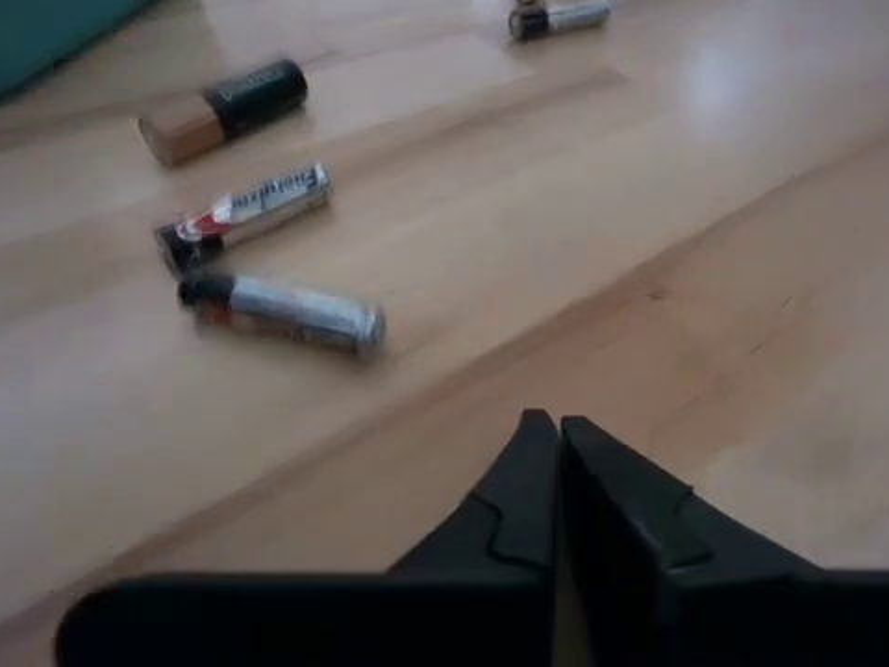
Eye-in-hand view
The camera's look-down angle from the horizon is 50°.
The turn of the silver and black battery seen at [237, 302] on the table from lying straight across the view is 17°.
